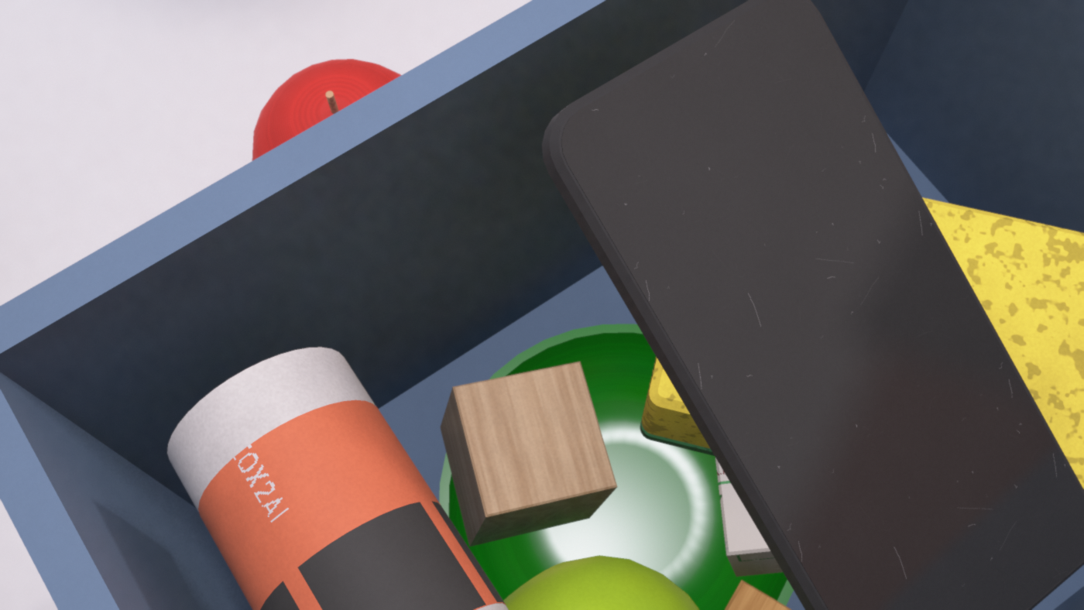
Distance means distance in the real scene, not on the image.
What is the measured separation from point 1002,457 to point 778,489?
56 millimetres

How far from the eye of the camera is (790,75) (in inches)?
9.81

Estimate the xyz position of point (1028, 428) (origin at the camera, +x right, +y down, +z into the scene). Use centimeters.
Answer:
(10.9, 2.8, 26.1)

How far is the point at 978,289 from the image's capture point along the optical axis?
289 mm

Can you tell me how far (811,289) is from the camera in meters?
0.247

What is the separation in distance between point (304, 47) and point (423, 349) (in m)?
0.149

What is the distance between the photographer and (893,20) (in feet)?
1.289

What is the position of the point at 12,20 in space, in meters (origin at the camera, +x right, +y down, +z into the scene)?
(-0.210, -0.113, 0.463)

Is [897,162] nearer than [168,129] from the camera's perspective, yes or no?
Yes

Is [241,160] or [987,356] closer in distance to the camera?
[987,356]

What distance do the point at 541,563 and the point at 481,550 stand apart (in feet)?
0.071

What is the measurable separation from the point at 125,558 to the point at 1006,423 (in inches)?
7.59

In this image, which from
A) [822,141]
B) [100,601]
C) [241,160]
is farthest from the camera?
[241,160]

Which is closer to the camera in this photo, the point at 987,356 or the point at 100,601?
the point at 100,601

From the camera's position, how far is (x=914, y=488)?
0.824 feet

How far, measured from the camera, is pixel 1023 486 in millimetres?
260

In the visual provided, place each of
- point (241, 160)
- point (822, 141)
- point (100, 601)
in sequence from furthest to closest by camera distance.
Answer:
point (241, 160), point (822, 141), point (100, 601)

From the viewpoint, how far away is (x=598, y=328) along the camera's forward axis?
0.385 m

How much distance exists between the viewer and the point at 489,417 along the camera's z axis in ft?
1.098

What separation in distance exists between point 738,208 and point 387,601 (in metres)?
0.106

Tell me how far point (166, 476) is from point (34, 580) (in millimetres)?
85

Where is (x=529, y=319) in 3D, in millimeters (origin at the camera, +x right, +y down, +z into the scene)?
(-5, 5, 415)

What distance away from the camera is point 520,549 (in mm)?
380
